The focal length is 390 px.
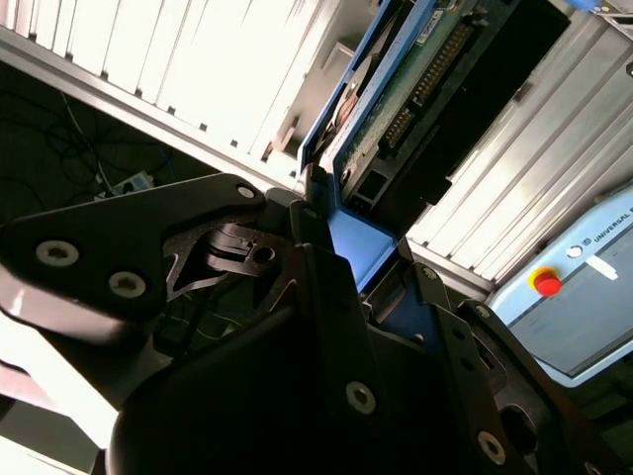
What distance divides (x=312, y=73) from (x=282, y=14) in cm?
6.3

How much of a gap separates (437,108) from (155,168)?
4.535ft

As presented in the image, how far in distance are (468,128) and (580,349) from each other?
23.62 inches

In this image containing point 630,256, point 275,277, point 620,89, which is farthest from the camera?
point 630,256

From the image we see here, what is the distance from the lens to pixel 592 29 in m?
0.39

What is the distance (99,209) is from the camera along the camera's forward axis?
80 millimetres

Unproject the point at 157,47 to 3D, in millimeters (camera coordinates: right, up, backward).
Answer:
(-167, 199, -412)

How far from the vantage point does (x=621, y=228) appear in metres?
0.46

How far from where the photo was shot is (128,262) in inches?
2.85

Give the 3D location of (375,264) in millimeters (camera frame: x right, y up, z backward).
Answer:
(20, -10, -132)

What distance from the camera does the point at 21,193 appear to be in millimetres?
1390

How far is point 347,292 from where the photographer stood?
89 millimetres

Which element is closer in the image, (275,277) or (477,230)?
(275,277)

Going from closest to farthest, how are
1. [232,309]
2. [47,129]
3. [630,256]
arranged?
[630,256]
[47,129]
[232,309]

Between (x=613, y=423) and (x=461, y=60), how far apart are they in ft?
8.05

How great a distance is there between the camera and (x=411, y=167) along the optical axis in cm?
12.1

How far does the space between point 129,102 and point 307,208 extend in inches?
16.15

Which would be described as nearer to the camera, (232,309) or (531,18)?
(531,18)

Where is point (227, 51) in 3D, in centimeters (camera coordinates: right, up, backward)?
(-9.2, 19.4, -41.1)

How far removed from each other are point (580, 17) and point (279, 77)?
30.6 cm

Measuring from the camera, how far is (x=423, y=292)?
11.4cm

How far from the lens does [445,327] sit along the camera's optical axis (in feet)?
0.32

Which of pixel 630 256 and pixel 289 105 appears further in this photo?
pixel 630 256
